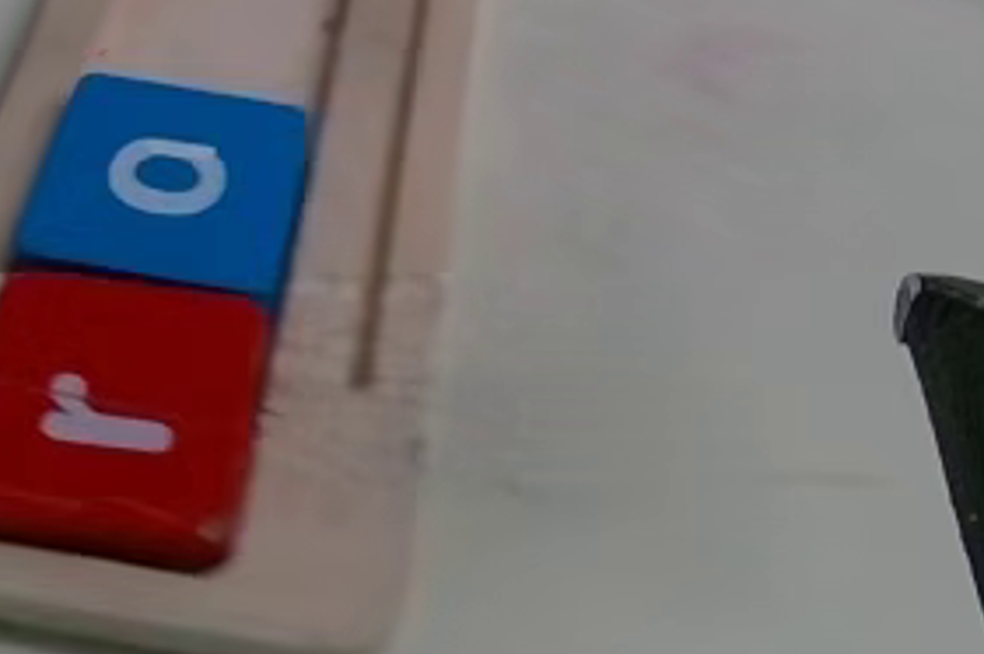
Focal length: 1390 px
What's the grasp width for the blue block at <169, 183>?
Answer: The true width of the blue block at <169, 183> is 0.032 m.
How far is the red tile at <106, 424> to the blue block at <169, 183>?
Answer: Measured point to point, the red tile at <106, 424> and the blue block at <169, 183> are 0.034 m apart.
